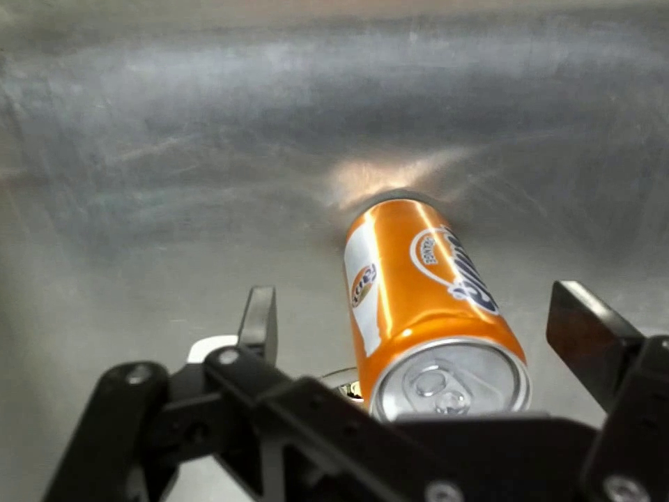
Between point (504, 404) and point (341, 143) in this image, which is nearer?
point (504, 404)

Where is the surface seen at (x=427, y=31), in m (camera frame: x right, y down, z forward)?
(0.039, -0.092, 0.212)

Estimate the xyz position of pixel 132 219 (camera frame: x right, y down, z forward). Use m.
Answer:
(-0.099, -0.015, 0.247)

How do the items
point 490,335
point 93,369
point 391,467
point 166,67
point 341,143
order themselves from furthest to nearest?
point 93,369 > point 341,143 > point 166,67 > point 490,335 > point 391,467

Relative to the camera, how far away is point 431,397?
17.1cm

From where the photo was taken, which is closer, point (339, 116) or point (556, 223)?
point (339, 116)

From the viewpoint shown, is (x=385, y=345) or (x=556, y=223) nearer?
(x=385, y=345)

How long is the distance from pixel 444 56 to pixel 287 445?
0.596 feet

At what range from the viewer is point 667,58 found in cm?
22.0

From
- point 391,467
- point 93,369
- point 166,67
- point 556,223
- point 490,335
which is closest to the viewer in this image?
point 391,467

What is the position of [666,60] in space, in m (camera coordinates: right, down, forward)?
(0.141, -0.081, 0.220)

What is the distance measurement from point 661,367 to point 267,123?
0.579ft

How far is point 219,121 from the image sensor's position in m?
0.227

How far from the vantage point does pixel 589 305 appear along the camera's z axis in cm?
14.1

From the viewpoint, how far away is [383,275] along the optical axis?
0.652 ft

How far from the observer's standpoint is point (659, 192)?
0.820 feet

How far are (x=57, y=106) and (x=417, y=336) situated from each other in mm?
181

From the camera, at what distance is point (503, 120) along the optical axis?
0.232 metres

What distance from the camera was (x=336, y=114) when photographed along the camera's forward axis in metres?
0.228

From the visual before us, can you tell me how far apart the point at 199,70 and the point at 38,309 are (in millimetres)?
146

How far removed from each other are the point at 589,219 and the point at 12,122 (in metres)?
0.272

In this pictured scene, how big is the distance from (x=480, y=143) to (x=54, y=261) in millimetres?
214

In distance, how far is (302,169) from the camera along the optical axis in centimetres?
24.0
